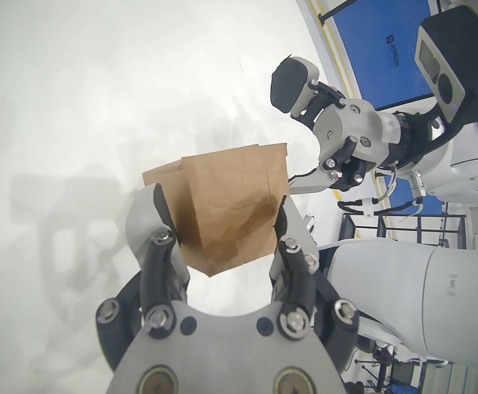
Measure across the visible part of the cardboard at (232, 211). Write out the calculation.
Physical size ≈ 8.0 cm
Edge pixels: (211, 153), (251, 260)
Size in pixels = √((251 − 211)² + (260 − 153)²) = 114 px
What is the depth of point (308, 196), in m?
0.41
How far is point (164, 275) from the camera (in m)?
0.07
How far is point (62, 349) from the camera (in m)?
0.12
